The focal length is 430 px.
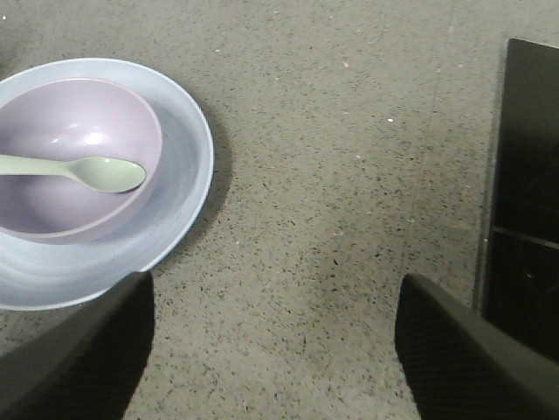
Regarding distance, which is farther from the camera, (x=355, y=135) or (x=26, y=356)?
(x=355, y=135)

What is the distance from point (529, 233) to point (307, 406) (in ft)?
0.689

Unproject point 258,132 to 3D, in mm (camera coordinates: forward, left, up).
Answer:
(382, 20, 54)

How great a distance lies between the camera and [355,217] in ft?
1.102

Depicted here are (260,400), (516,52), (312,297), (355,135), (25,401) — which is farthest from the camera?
(516,52)

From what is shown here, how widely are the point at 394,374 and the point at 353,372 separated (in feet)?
0.085

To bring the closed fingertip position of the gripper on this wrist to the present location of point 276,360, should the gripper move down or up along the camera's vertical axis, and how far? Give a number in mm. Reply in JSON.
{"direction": "down", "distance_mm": 77}

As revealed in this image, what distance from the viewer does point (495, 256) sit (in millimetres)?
322

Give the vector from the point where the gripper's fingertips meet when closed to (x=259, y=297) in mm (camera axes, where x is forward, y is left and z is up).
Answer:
(183, 15, -42)

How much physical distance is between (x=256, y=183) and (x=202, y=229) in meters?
0.058

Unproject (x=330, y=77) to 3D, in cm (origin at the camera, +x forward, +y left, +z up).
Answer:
(41.7, -4.7, 11.2)

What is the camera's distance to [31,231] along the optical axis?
288 millimetres

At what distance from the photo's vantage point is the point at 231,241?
325 millimetres

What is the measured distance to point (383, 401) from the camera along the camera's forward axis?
0.880ft

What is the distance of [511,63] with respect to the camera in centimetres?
42.4

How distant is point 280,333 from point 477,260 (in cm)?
15.4

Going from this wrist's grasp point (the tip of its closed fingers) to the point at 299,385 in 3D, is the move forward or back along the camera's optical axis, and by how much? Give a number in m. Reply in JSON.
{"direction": "forward", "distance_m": 0.153}

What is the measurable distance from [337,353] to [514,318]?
126 millimetres

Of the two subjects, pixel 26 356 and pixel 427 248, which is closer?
pixel 26 356

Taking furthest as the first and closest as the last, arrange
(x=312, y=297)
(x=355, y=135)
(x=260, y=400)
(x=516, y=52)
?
(x=516, y=52) → (x=355, y=135) → (x=312, y=297) → (x=260, y=400)

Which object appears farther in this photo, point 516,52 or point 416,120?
point 516,52

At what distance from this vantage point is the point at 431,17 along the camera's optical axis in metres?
0.462

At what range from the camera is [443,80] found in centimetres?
41.5

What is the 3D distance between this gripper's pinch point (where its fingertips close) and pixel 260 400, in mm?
178

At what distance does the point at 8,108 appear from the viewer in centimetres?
32.2

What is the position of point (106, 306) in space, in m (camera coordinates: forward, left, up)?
(0.093, 0.037, -0.024)

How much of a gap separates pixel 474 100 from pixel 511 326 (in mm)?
206
